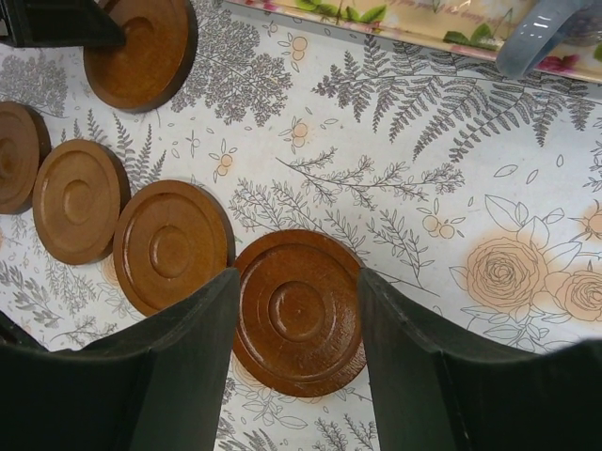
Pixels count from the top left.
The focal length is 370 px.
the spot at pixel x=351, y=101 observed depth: 238 mm
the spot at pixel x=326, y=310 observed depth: 237 mm
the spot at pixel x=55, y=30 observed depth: 256 mm
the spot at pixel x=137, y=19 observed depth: 295 mm
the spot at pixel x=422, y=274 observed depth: 222 mm
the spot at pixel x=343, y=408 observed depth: 240 mm
